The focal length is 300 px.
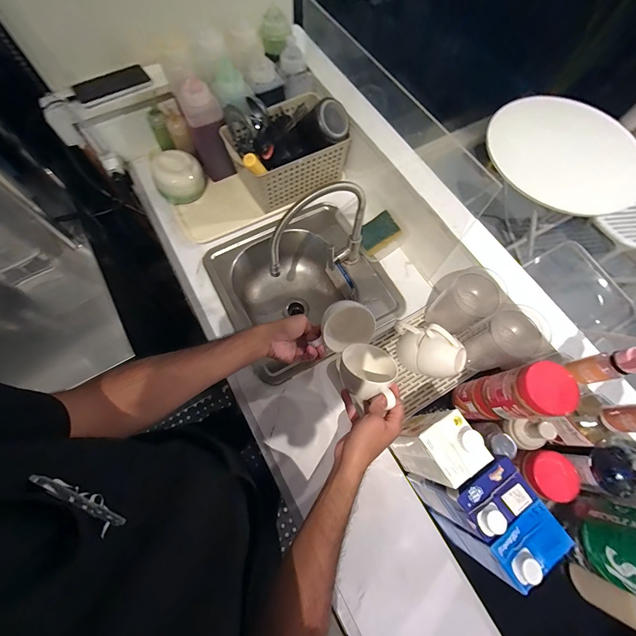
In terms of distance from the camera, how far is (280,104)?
0.70 metres

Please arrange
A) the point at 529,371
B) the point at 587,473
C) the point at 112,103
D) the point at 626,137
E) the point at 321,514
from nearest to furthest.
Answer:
the point at 321,514 → the point at 529,371 → the point at 587,473 → the point at 112,103 → the point at 626,137

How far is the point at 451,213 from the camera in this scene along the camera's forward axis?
22.86 inches

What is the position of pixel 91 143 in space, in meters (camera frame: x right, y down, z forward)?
(-0.517, -0.399, 0.679)

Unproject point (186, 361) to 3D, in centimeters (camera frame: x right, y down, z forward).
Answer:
(-18.4, 6.1, 41.4)

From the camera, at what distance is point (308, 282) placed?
85.3 centimetres

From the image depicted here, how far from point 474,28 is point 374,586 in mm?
2390

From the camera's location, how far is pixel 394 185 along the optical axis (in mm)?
752

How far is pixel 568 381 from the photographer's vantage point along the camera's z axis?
15.29 inches

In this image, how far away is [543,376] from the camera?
0.40m

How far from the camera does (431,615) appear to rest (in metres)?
0.49

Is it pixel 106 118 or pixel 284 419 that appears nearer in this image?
pixel 284 419

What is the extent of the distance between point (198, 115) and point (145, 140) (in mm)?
234

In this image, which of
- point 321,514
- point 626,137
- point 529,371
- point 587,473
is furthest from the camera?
point 626,137

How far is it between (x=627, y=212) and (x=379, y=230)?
51.14 inches

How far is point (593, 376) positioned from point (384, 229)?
1.536 ft

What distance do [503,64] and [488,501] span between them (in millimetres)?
2129

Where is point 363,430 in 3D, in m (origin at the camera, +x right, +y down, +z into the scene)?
(0.062, 0.152, 0.401)

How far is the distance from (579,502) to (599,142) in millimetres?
1213

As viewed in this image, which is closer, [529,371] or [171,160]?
[529,371]

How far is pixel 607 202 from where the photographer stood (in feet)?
3.26

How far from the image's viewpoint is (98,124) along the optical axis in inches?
26.64

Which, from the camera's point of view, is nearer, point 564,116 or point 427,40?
point 564,116
